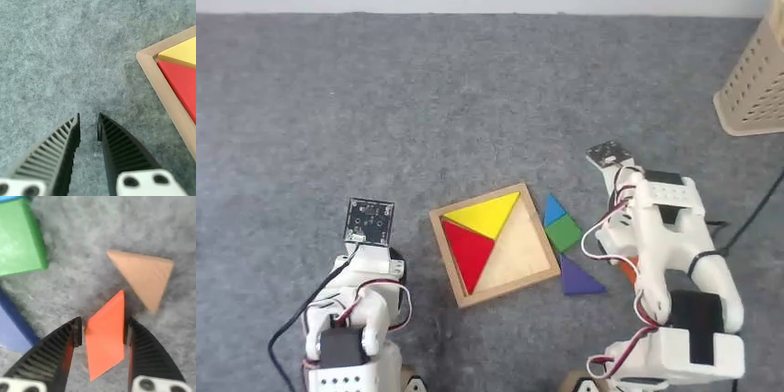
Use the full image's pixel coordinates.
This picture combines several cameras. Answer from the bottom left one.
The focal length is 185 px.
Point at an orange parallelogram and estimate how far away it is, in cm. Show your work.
Location: (106, 337)
Edges: (85, 335), (123, 335)
Size in pixels = 123 - 85 = 38 px
Real size ≈ 2.3 cm
Depth = focal length · real size / size in pixels = 185 · 2.3 / 38 = 11.2 cm
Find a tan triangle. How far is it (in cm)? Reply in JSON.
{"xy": [143, 275], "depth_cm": 9.8}
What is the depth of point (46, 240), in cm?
9.9
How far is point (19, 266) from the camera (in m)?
0.10
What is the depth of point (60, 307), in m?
0.12
